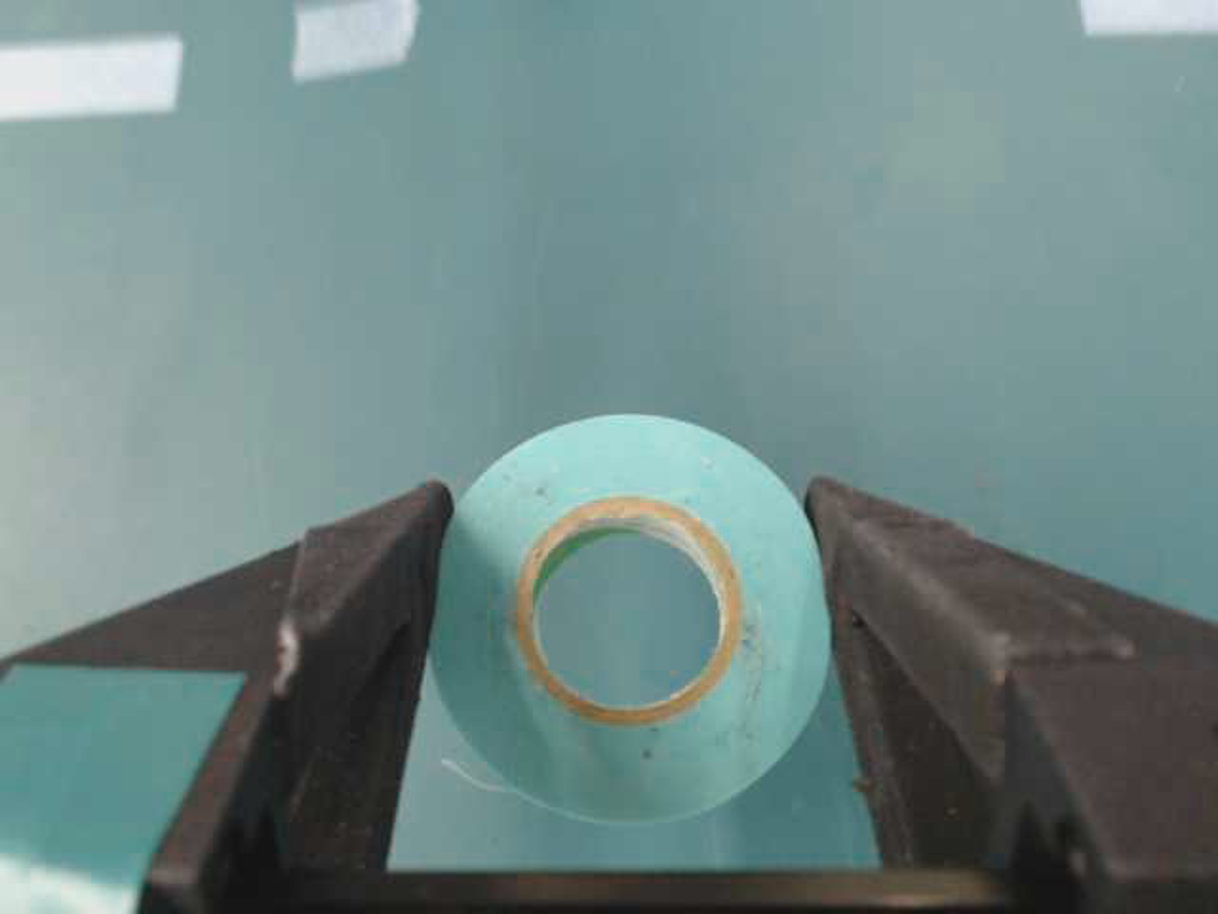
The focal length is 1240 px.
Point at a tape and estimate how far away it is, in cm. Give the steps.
Position in the image: (657, 476)
Endpoints: (436, 617), (826, 617)
Size in the image = 826 - 436 = 390 px
Actual size ~ 4.5 cm
Distance = focal length * actual size / size in the image = 1240 * 4.5 / 390 = 14.3 cm
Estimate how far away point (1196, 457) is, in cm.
22.5
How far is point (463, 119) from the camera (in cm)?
25.7
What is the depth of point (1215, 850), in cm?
7.7
